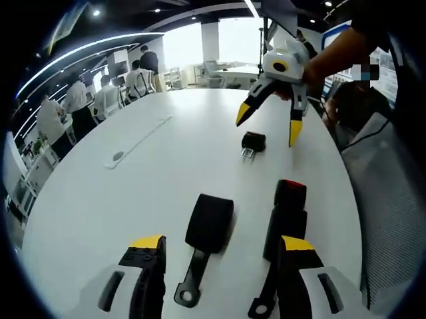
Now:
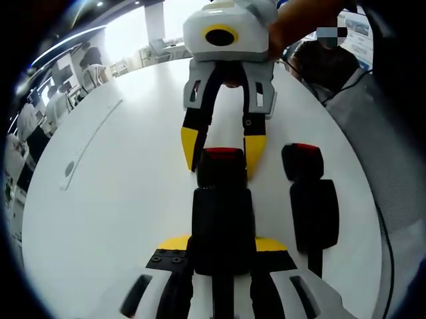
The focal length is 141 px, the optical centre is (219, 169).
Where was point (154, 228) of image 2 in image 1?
[173, 211]
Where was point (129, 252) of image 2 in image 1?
[149, 221]
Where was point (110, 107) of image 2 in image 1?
[162, 119]
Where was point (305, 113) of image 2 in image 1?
[316, 157]
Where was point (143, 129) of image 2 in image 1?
[185, 146]
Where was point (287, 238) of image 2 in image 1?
[259, 245]
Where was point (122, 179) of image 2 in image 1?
[161, 175]
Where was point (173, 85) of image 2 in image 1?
[216, 115]
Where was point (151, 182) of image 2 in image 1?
[181, 183]
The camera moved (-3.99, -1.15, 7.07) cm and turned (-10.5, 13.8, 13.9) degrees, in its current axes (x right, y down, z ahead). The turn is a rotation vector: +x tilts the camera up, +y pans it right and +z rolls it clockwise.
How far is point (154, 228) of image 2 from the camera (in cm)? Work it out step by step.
Match in image 1: (173, 211)
Lens distortion: too large to triangulate
Depth ~ 13.0 cm
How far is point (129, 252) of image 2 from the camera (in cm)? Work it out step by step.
Match in image 1: (149, 221)
Lens distortion: too large to triangulate
Depth ~ 11.2 cm
